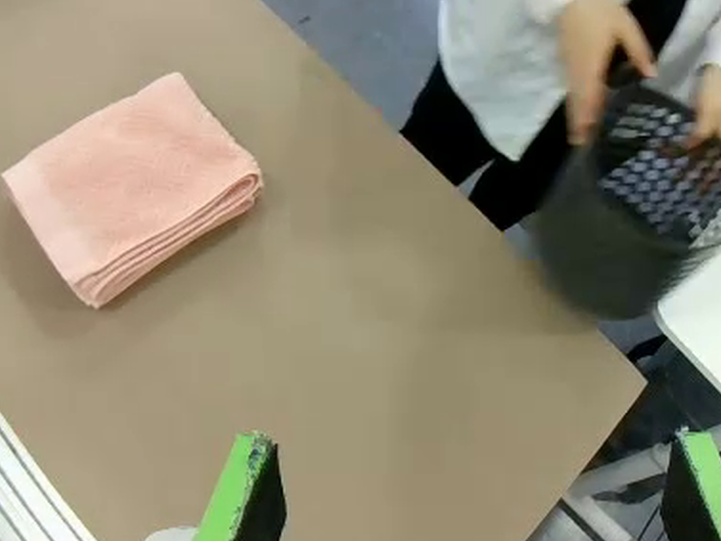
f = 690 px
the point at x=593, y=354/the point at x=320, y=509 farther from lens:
The point at x=593, y=354
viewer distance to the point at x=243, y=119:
85.9 cm
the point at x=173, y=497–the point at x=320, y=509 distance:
15.1 cm
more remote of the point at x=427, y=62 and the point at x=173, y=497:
The point at x=427, y=62
